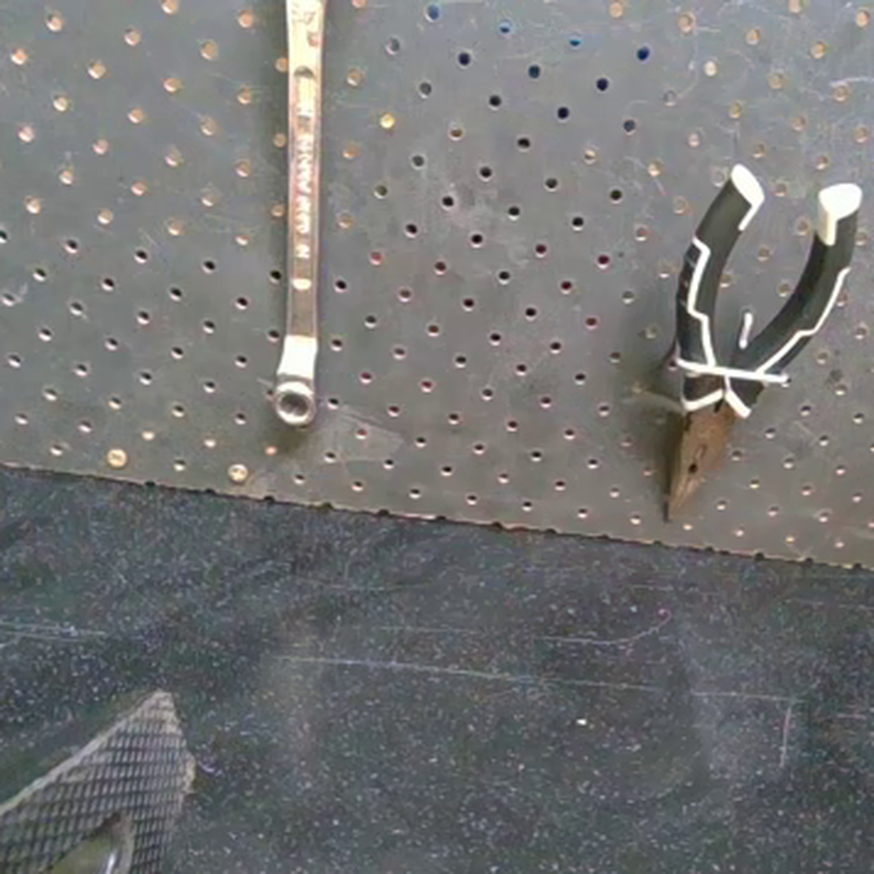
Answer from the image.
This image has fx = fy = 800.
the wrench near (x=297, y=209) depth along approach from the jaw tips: 23.4 cm
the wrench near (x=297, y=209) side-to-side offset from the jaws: left: 11.1 cm
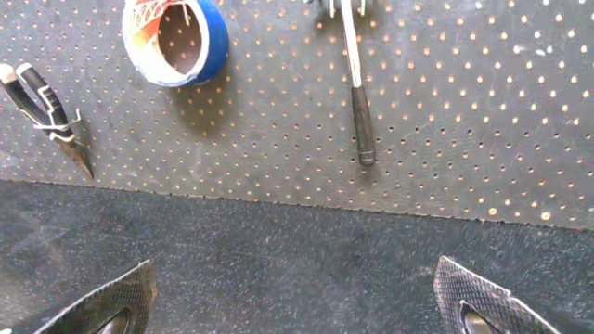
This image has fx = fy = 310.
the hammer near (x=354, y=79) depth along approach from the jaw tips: 23.3 cm
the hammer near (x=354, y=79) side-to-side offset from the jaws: right: 5.3 cm
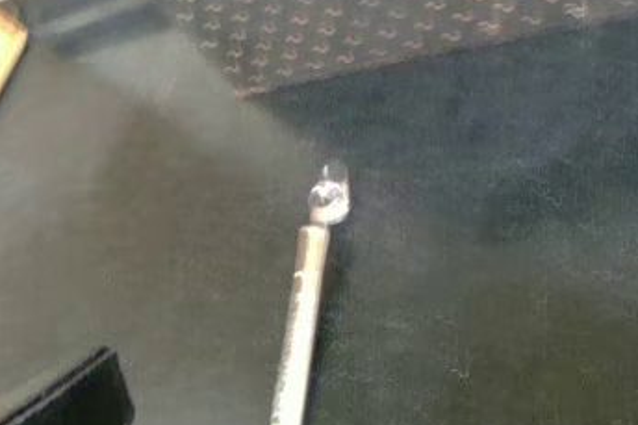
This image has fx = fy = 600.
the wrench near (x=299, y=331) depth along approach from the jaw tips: 17.7 cm
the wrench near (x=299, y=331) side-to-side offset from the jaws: left: 6.7 cm
